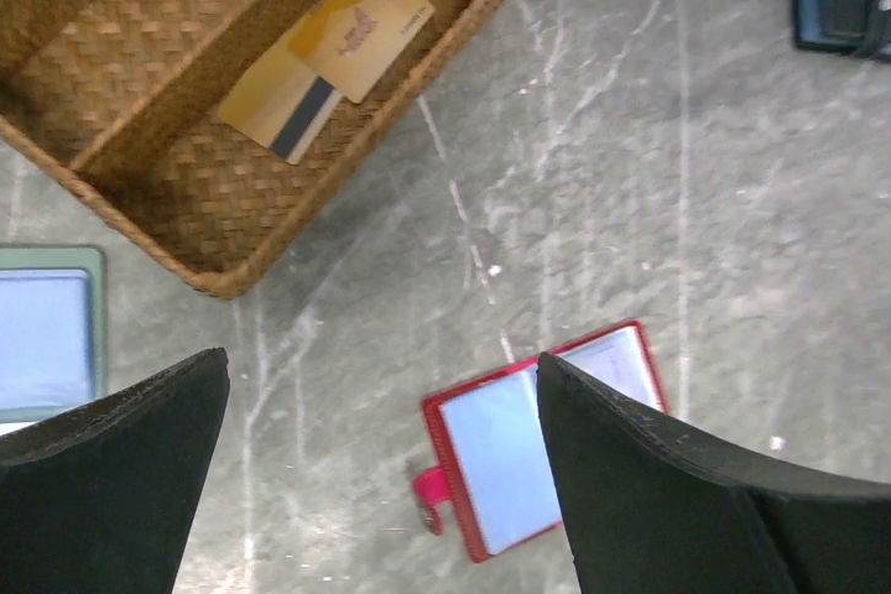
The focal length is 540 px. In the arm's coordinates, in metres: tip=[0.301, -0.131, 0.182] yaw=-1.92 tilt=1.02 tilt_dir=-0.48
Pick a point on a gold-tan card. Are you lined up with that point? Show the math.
Gold-tan card: at (277, 105)
Spot straight below the gripper: (330, 364)
Error right in the picture: about -0.037 m
Error up in the picture: about 0.151 m
Picture right, in the arm's axes = (cos(yaw), sin(yaw)) = (cos(-1.92), sin(-1.92)) = (-0.342, -0.940)
Picture up, in the arm's axes = (-sin(yaw), cos(yaw)) = (0.940, -0.342)
Move = error right * picture right + error up * picture up = -0.037 * (-0.342, -0.940) + 0.151 * (0.940, -0.342) = (0.155, -0.017) m
Target = tip + move = (0.301, -0.131) + (0.155, -0.017) = (0.456, -0.148) m
Length of the move = sqrt(0.155^2 + (-0.017)^2) = 0.156 m
Lined up (within 0.02 m)? 0.156 >= 0.02, so no
